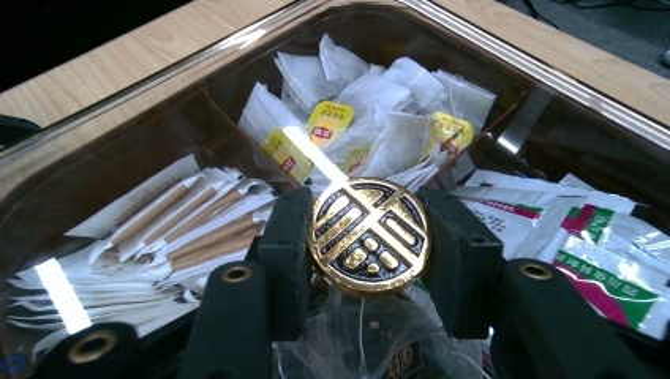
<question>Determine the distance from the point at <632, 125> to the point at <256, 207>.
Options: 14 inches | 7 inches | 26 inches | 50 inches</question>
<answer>7 inches</answer>
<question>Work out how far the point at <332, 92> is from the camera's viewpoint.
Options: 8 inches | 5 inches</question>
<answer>8 inches</answer>
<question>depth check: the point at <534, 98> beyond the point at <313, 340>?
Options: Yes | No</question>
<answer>Yes</answer>
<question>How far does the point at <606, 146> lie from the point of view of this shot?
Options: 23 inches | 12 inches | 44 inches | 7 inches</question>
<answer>7 inches</answer>
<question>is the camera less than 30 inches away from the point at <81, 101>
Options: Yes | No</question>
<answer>Yes</answer>
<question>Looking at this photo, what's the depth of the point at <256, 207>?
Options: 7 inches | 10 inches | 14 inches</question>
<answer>7 inches</answer>
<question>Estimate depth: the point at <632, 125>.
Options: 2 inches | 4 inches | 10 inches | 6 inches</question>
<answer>6 inches</answer>
